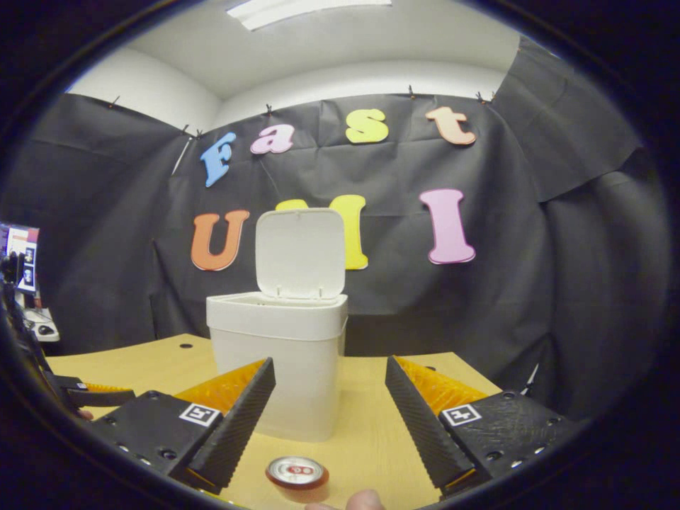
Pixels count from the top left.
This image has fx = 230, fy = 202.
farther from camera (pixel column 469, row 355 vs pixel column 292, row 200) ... pixel column 292, row 200
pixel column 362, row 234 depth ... 784 mm
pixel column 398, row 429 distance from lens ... 299 mm
